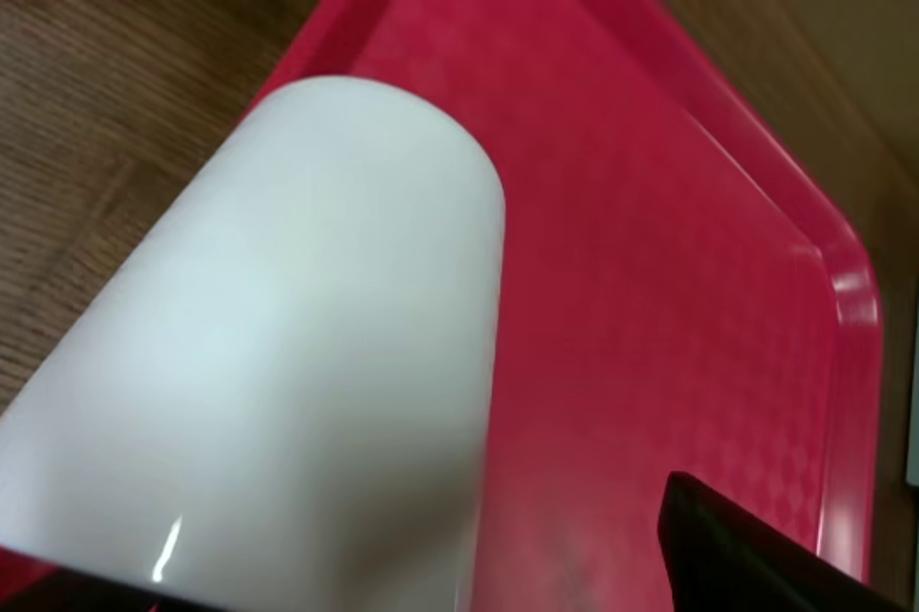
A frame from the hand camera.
Q: from the fingertips to the white cup, what's the x, y, z offset in centimeters? axes are x right, y down, z forward.
A: (-3.1, -1.3, -2.0)
